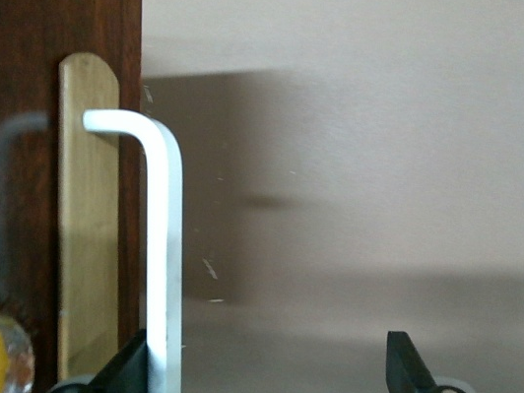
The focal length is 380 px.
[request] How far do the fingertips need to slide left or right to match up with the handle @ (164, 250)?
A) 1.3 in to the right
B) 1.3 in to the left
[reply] B
